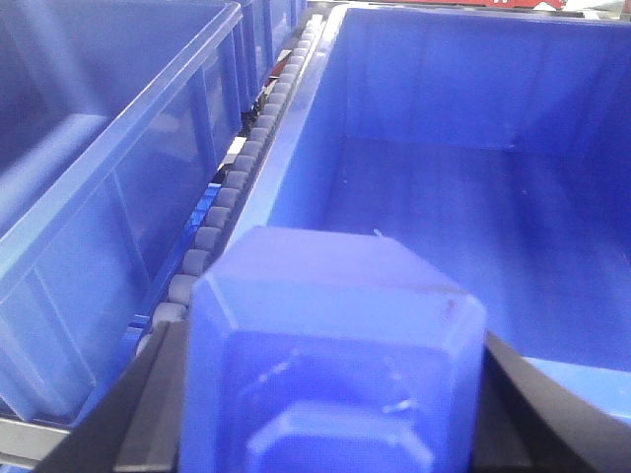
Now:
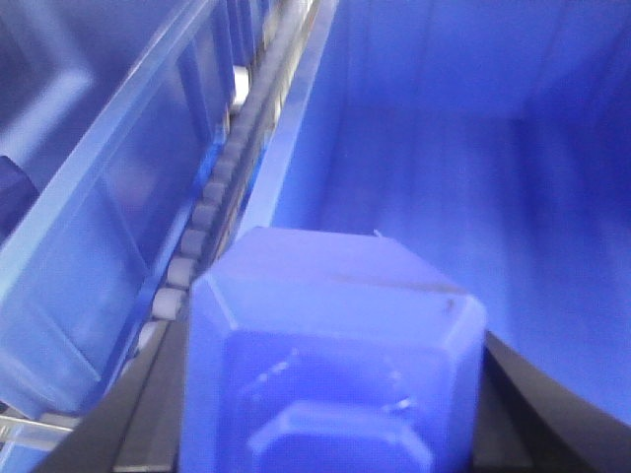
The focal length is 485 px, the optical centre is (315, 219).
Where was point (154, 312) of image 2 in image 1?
[154, 325]
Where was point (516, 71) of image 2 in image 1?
[504, 105]
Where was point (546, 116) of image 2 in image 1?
[536, 149]
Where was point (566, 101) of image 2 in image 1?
[554, 133]
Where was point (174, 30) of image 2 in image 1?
[184, 59]
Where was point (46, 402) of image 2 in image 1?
[41, 401]
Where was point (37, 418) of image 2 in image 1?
[30, 420]
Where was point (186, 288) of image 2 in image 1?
[187, 302]
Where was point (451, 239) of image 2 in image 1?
[448, 258]
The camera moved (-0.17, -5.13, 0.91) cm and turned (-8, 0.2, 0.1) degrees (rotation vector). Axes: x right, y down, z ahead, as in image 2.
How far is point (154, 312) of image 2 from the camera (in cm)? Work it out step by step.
In image 1: (154, 325)
Lens distortion: small
Corrected for the turn = (154, 325) rotated by (8, -0.2, -0.1) degrees = (156, 256)
Disparity in y = 256 − 312 = -56 px
Pixels from centre = 256 − 219 = 37 px
Depth = (focal length × move down − pixels from centre × move ahead) / disparity = (485 × (-5.13) − 37 × 0.91) / (-56) = (-2488.05 − 33.67) / (-56) = -2521.72 / (-56) = 45.0 cm
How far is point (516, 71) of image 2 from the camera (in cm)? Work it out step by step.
In image 1: (504, 105)
Lens distortion: small
Corrected for the turn = (504, 105) rotated by (8, -0.2, -0.1) degrees = (510, 30)
Disparity in y = 30 − 71 = -41 px
Pixels from centre = 30 − 219 = -189 px
Depth = (focal length × move down − pixels from centre × move ahead) / disparity = (485 × (-5.13) − (-189) × 0.91) / (-41) = (-2488.05 − (-171.99)) / (-41) = -2316.06 / (-41) = 56.5 cm
